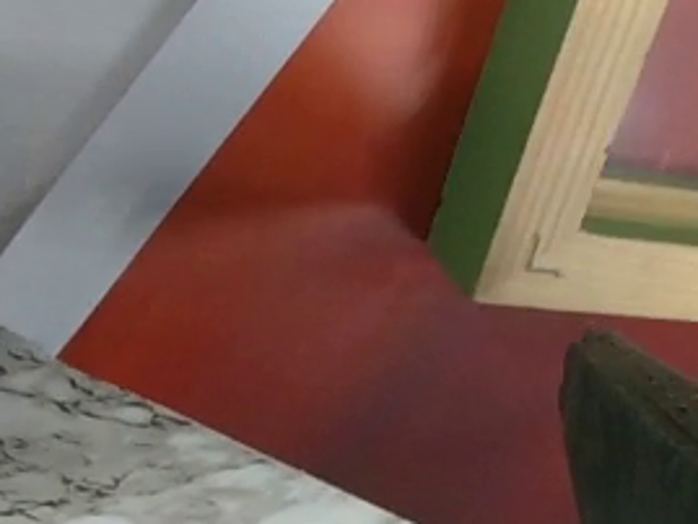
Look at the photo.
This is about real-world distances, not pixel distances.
| the spot at pixel (234, 317) → the spot at pixel (172, 35) length | 2.1 inches |
| nearer item, the spot at pixel (172, 35) vs the spot at pixel (234, 317) | The spot at pixel (172, 35) |
| distance from camera to the spot at pixel (455, 372) | 8.0 inches |
